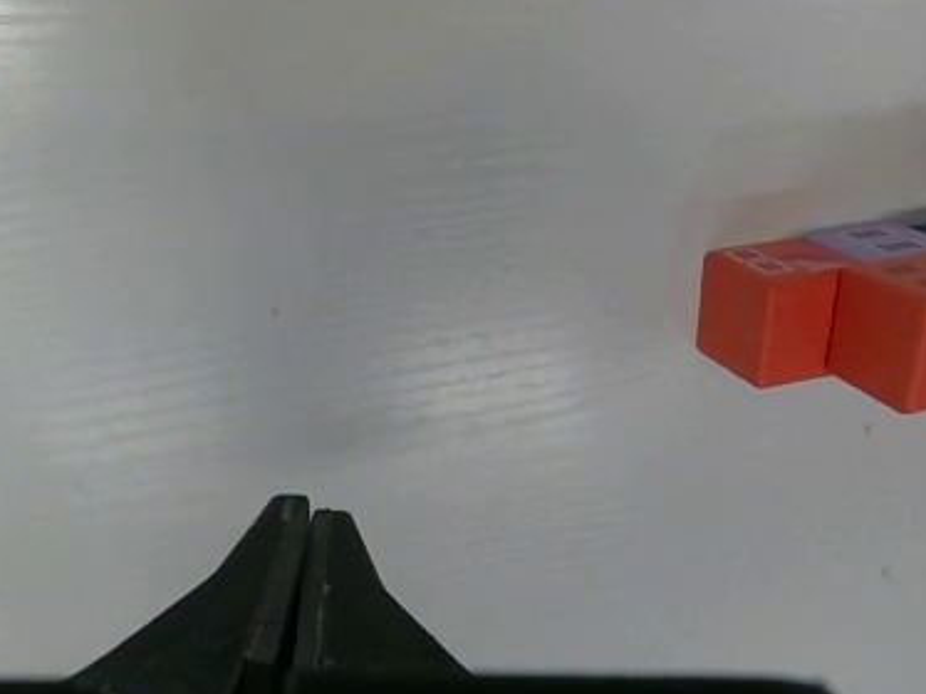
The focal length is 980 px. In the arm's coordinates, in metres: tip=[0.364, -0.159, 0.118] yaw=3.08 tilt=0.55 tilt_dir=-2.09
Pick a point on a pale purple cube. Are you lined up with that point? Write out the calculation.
Pale purple cube: at (880, 239)
Going straight down, the gripper lands at: (216, 326)
Error right in the image ≈ 0.179 m
Error up in the image ≈ 0.016 m
Image right, in the arm's axes = (cos(yaw), sin(yaw)) = (cos(3.08), sin(3.08)) = (-0.998, 0.062)
Image up, in the arm's axes = (-sin(yaw), cos(yaw)) = (-0.062, -0.998)
Move = error right × image right + error up × image up = 0.179 × (-0.998, 0.062) + 0.016 × (-0.062, -0.998) = (-0.180, -0.005) m
New position = tip + move = (0.364, -0.159) + (-0.180, -0.005) = (0.184, -0.164) m
Length of the move = √((-0.180)² + (-0.005)²) = 0.180 m
Lined up (within 0.02 m)? 0.180 ≥ 0.02, so no
